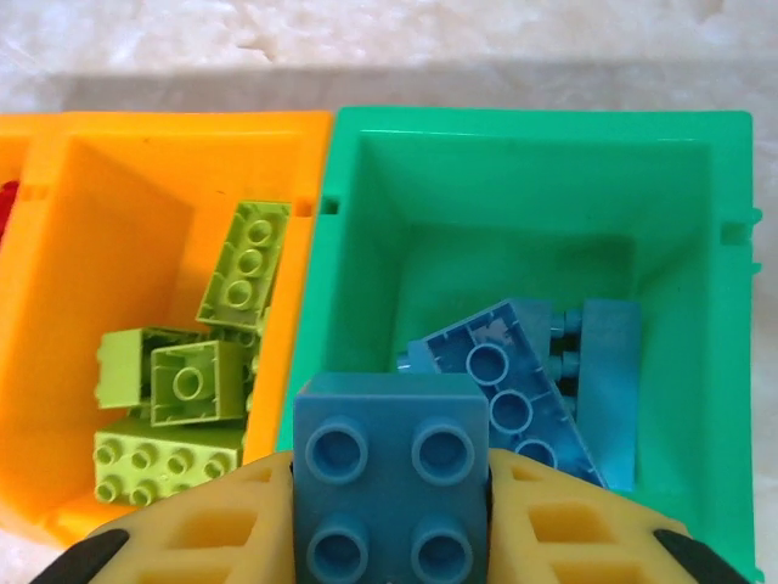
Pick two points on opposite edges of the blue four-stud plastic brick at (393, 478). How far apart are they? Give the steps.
Physical size ≈ 3.0 cm
Endpoints: (293, 478), (490, 478)
Size in the image = 490 − 293 = 197 px
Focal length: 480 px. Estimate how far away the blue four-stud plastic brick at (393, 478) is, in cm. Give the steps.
Depth = focal length × physical size / size in the image = 480 × 3.0 / 197 = 7.3 cm
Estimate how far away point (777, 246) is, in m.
0.188
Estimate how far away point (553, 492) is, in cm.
7.2
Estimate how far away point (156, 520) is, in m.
0.065
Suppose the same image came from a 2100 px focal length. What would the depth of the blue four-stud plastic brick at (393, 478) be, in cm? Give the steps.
Depth = focal length × physical size / size in the image = 2100 × 3.0 / 197 = 32.0 cm
